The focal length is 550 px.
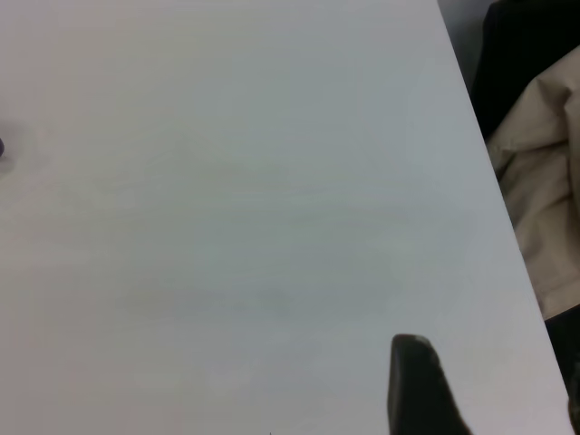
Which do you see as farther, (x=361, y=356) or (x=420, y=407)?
(x=361, y=356)

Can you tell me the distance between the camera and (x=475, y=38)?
32.99 inches

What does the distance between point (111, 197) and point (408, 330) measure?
0.308 m

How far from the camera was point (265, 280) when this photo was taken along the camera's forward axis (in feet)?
1.660

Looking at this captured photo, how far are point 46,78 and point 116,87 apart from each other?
3.10 inches

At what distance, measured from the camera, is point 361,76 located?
0.638m

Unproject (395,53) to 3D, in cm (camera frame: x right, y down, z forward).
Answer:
(13.1, -20.1, 65.9)

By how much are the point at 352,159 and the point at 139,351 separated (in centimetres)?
28.4

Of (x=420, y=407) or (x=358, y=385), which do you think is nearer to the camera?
(x=420, y=407)

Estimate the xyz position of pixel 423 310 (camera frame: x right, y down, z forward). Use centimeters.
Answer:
(12.4, 7.9, 49.6)

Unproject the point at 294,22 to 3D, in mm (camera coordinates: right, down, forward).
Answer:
(12, -244, 676)

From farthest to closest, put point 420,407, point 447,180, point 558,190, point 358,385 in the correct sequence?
point 558,190
point 447,180
point 358,385
point 420,407

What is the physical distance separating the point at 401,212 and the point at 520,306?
0.138 metres

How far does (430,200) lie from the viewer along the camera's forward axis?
1.826ft

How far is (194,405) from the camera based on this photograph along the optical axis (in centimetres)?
44.7

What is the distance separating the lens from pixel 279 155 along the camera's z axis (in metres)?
0.576

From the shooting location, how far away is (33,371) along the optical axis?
457 millimetres

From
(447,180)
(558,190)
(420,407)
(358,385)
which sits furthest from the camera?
(558,190)

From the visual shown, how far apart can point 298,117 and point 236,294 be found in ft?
0.709

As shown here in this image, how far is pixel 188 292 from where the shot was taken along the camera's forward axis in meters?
0.497

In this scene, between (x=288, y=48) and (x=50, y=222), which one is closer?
(x=50, y=222)

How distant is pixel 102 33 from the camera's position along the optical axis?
25.42 inches

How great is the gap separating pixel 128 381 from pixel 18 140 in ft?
0.920
